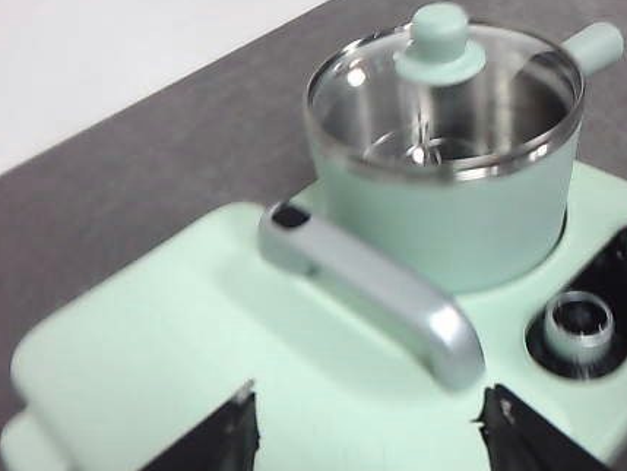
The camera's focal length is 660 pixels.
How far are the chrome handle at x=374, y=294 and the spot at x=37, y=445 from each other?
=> 176 mm
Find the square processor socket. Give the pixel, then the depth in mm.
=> No square processor socket in view
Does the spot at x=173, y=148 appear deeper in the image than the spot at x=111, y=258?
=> Yes
